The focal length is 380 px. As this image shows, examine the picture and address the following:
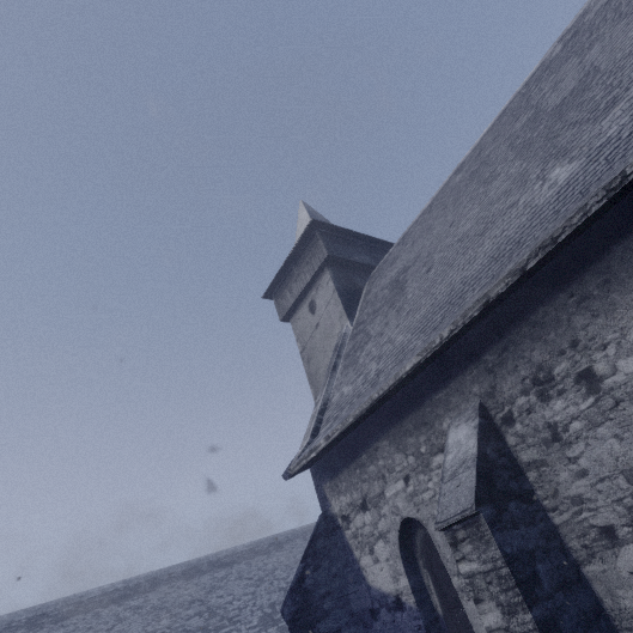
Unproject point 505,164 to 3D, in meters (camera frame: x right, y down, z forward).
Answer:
(3.99, -3.21, 7.58)

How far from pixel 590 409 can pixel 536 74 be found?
28.6 ft

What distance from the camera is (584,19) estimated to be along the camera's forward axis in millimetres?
7787

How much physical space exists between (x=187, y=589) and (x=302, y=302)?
1750cm

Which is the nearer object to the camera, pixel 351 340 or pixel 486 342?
pixel 486 342

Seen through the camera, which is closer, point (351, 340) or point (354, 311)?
point (351, 340)

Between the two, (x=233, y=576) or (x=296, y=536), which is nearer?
(x=233, y=576)

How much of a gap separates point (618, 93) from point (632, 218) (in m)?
2.40

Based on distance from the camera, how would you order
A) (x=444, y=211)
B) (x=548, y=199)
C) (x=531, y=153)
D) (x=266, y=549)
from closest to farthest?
(x=548, y=199) < (x=531, y=153) < (x=444, y=211) < (x=266, y=549)

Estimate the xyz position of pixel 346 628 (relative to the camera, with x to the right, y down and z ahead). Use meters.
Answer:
(0.58, 5.55, 7.23)

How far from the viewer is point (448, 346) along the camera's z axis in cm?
592

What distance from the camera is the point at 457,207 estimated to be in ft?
29.4

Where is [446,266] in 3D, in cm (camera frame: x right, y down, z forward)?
(266, -104, 751)

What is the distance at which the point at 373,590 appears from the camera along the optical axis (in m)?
7.11

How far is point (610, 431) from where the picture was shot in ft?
13.7

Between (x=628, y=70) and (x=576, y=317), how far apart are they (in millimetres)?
3918

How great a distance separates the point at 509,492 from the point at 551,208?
12.4ft

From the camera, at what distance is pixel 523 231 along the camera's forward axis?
5.43m

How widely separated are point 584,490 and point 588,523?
14.0 inches

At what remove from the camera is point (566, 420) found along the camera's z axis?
15.0 ft

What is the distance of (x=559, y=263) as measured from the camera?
4.72 metres

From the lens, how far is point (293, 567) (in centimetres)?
2368

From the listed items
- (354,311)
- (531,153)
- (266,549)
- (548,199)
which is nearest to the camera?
(548,199)
